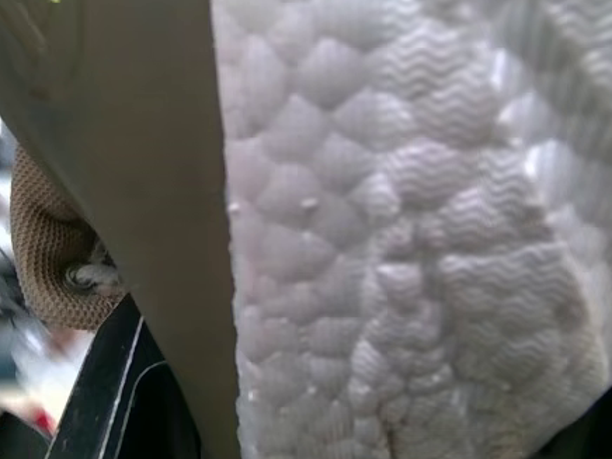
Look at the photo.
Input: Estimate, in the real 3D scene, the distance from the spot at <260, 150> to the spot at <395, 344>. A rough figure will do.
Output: 1 in
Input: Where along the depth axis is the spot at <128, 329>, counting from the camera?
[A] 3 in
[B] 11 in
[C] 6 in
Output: A
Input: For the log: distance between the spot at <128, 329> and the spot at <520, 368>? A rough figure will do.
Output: 2 in
